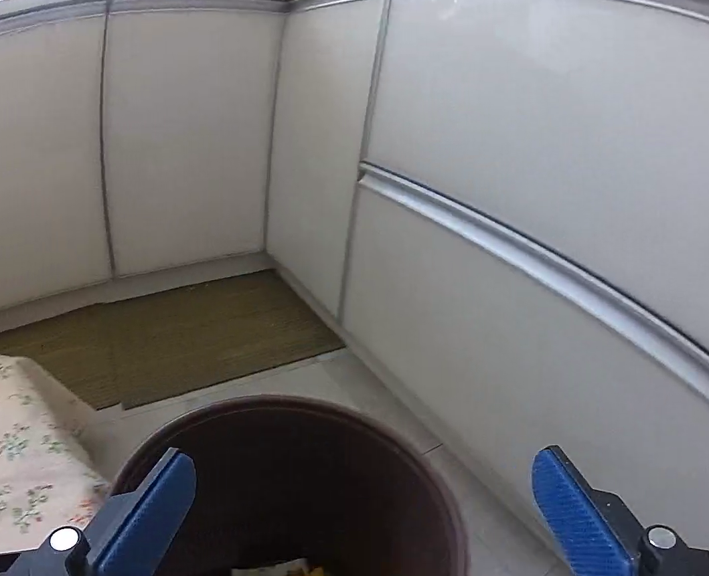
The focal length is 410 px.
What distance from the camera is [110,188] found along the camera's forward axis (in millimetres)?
798

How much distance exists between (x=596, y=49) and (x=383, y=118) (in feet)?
1.17

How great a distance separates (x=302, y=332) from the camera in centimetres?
94.1

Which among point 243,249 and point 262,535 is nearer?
point 262,535

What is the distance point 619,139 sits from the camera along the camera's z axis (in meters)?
0.32

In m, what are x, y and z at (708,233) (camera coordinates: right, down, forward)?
(0.309, -0.060, 0.262)

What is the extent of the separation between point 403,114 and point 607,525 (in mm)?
599

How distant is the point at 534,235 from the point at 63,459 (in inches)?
21.08

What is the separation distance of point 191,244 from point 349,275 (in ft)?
1.51

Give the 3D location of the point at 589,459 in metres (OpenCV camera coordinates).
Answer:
(0.275, 0.193, 0.394)

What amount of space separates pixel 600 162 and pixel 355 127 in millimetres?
436

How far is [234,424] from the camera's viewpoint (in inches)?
13.16

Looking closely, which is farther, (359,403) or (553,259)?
(359,403)

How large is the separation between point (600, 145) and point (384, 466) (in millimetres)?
371

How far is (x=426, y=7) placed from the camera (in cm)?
48.7

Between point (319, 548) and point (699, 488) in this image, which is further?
point (319, 548)

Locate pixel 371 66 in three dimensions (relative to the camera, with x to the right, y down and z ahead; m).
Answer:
(0.025, -0.368, 0.613)

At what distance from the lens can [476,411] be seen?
0.55 metres

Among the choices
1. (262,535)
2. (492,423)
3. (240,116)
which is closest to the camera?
(262,535)

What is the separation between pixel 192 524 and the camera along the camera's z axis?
0.33 m

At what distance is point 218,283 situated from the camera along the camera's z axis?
108.9cm

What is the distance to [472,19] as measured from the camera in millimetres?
432

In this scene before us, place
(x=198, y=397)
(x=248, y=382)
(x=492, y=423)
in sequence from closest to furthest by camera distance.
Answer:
(x=492, y=423), (x=198, y=397), (x=248, y=382)
